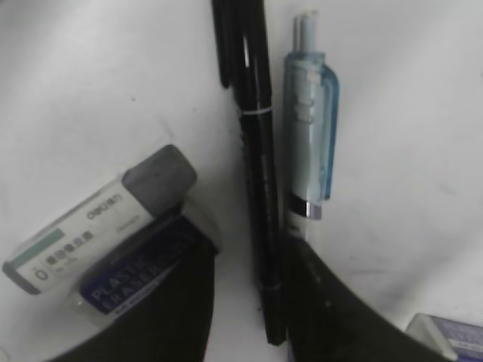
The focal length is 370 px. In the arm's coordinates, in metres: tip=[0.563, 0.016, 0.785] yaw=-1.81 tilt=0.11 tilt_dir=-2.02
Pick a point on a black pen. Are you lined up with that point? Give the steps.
Black pen: at (256, 189)
Spot straight below the gripper: (245, 254)
Error right in the picture ≈ 0.002 m
Error up in the picture ≈ 0.028 m
Picture right, in the arm's axes = (cos(yaw), sin(yaw)) = (cos(-1.81), sin(-1.81)) = (-0.237, -0.972)
Picture up, in the arm's axes = (-sin(yaw), cos(yaw)) = (0.972, -0.237)
Move = error right × picture right + error up × picture up = 0.002 × (-0.237, -0.972) + 0.028 × (0.972, -0.237) = (0.027, -0.009) m
New position = tip + move = (0.563, 0.016) + (0.027, -0.009) = (0.590, 0.007) m
Length of the move = √(0.027² + (-0.009)²) = 0.028 m
Lined up (within 0.02 m)? 0.028 ≥ 0.02, so no
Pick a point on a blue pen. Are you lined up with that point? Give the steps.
Blue pen: at (309, 144)
Spot straight below the gripper: (245, 254)
Error right in the picture ≈ 0.019 m
Error up in the picture ≈ 0.042 m
Picture right, in the arm's axes = (cos(yaw), sin(yaw)) = (cos(-1.81), sin(-1.81)) = (-0.237, -0.972)
Picture up, in the arm's axes = (-sin(yaw), cos(yaw)) = (0.972, -0.237)
Move = error right × picture right + error up × picture up = 0.019 × (-0.237, -0.972) + 0.042 × (0.972, -0.237) = (0.036, -0.028) m
New position = tip + move = (0.563, 0.016) + (0.036, -0.028) = (0.599, -0.012) m
Length of the move = √(0.036² + (-0.028)²) = 0.046 m
Lined up (within 0.02 m)? 0.046 ≥ 0.02, so no
